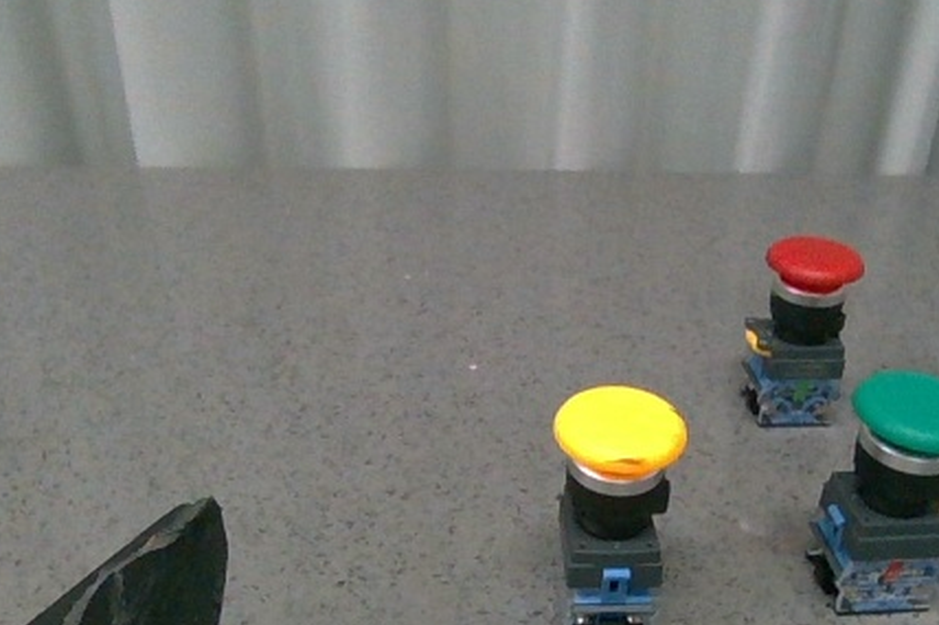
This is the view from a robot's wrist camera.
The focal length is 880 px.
From the camera's view, does the red-capped button at x=815, y=266 sit to the right or to the left of the yellow button at x=626, y=433?
Answer: right
Can you confirm whether the yellow button at x=626, y=433 is narrower than 0.06 m?
Answer: Yes.
Would the red-capped button at x=815, y=266 turn out too wide for fingers spreading to 0.02 m?
Answer: Yes.
Moving the red-capped button at x=815, y=266 toward the yellow button at x=626, y=433: up or down, as seen in the picture?
Answer: down
